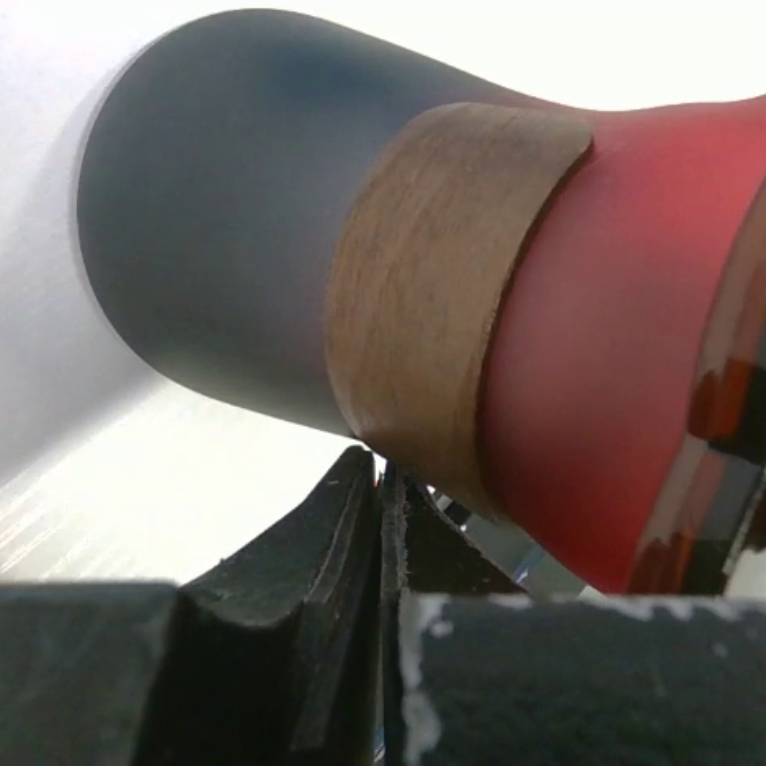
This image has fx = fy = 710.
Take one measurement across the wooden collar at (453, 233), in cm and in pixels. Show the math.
Real span: about 5.8 cm
Opposite edges: (396, 462), (486, 106)
Span in the image = sqrt((486 - 396)^2 + (462 - 106)^2) = 367 px
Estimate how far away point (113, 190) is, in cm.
14.0
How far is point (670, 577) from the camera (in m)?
0.075
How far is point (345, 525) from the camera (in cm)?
10.0
